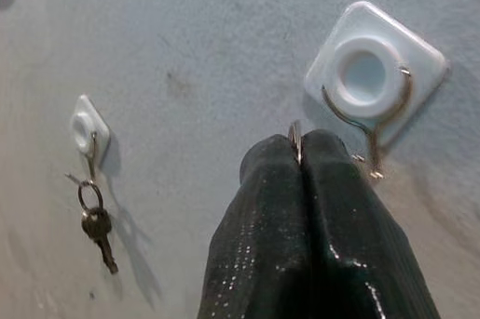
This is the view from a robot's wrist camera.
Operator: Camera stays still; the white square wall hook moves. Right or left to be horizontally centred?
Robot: left
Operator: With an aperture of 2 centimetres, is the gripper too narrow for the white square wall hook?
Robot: yes
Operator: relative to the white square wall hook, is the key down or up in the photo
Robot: down
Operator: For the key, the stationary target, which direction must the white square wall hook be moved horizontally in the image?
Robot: left
